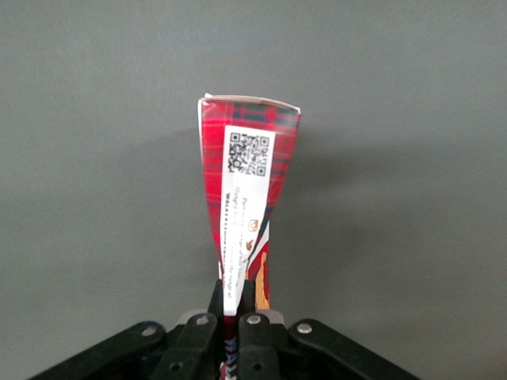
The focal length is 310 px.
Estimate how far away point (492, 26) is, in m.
0.232
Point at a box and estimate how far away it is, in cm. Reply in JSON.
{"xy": [249, 191], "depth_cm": 12.3}
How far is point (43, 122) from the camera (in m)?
0.243
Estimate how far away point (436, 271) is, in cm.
28.5
